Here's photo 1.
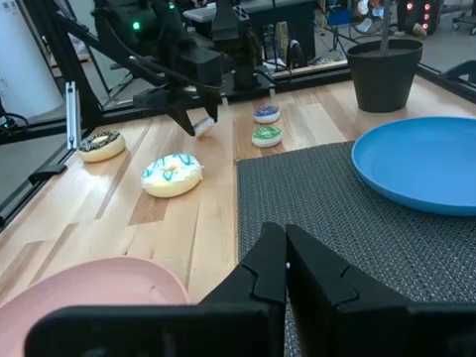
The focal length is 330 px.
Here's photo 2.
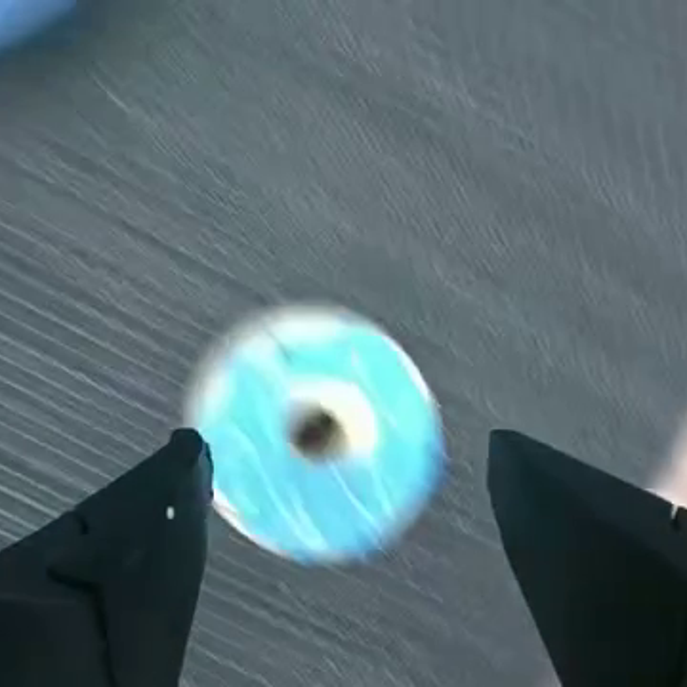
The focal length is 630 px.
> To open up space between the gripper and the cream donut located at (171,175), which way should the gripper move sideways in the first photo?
Right.
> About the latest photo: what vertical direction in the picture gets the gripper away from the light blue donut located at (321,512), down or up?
Up.
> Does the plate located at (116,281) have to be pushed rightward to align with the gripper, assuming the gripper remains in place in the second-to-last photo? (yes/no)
Yes.
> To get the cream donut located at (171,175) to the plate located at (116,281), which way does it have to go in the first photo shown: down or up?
Down.
